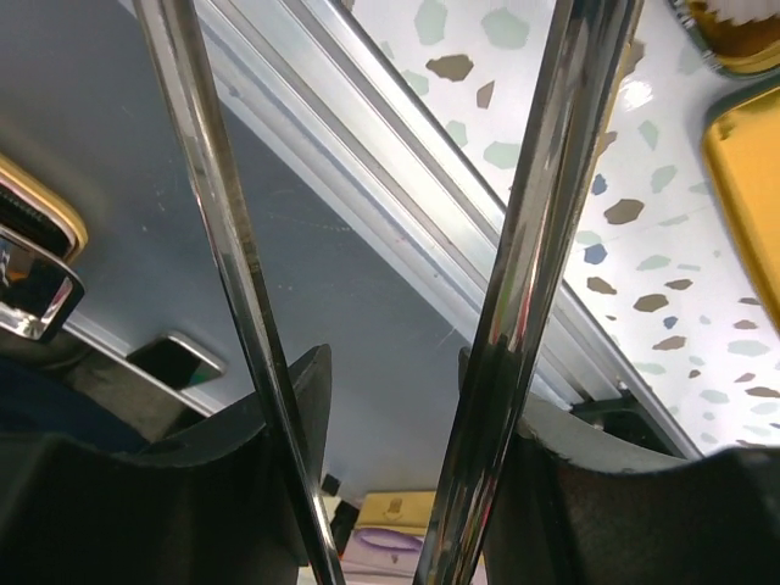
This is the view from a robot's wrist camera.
how far from the gold-lined tin at (740,145) are the gripper tips right now
Answer: 17.0 centimetres
